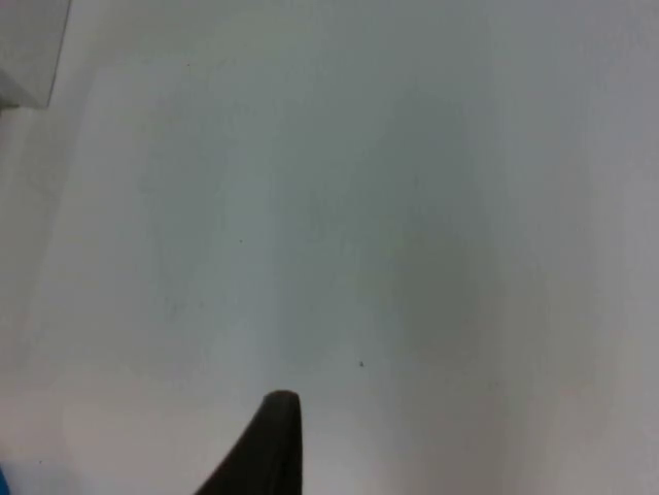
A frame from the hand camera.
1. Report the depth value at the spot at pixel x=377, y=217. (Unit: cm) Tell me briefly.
Estimated at 37.7 centimetres.
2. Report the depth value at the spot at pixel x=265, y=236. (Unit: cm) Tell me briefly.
It's 37.9 centimetres away.
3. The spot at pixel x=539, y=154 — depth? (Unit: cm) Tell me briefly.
That's 38.1 centimetres.
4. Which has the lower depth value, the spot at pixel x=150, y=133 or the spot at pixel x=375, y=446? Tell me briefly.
The closer one is the spot at pixel x=375, y=446.
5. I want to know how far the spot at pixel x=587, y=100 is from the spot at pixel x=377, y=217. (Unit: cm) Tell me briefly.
14.8 centimetres
